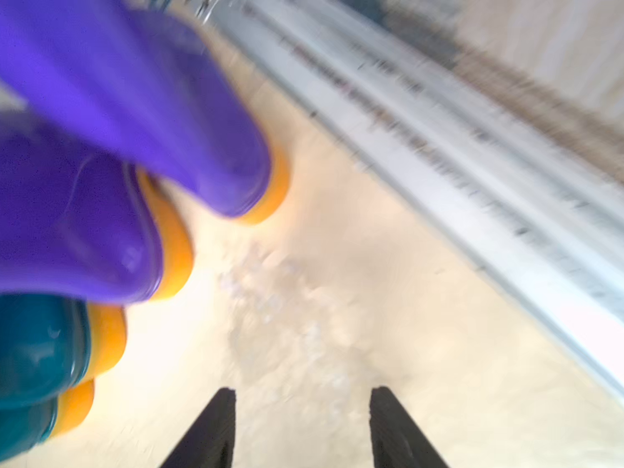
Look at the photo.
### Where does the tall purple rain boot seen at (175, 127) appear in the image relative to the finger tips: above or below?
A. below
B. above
B. above

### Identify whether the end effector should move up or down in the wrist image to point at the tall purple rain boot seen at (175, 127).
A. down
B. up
B. up

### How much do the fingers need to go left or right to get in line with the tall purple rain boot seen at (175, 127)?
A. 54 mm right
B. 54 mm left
B. 54 mm left

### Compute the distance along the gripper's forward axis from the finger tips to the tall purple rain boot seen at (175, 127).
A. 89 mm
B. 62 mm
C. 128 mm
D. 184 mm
B. 62 mm

